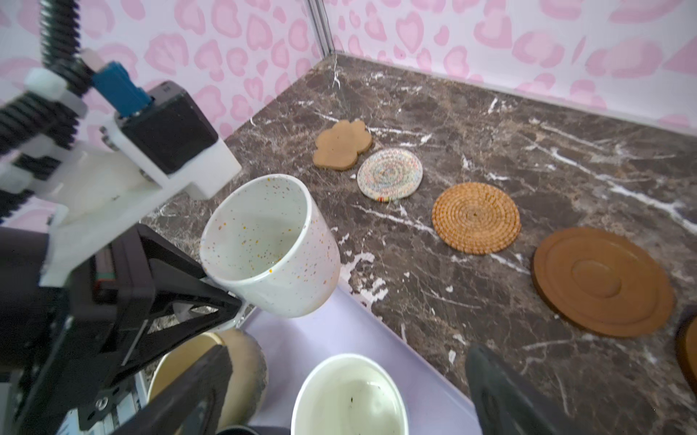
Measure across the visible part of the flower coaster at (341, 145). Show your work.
Actual size ≈ 12.1 cm
Edge pixels: (314, 164), (367, 130)
Apparent size = √((367 − 314)² + (164 − 130)²) = 63 px
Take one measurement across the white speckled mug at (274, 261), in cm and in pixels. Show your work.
Actual size ≈ 11.4 cm
Edge pixels: (234, 190), (304, 315)
Apparent size = √((304 − 234)² + (315 − 190)²) = 143 px
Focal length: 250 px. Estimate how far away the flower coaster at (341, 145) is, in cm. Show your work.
Distance from the camera = focal length × actual size / apparent size = 250 × 12.1 / 63 = 48.0 cm
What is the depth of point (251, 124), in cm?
61.3
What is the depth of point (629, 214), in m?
0.29
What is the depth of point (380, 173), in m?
0.41
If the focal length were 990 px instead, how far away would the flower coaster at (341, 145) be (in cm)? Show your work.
Distance from the camera = focal length × actual size / apparent size = 990 × 12.1 / 63 = 190.1 cm
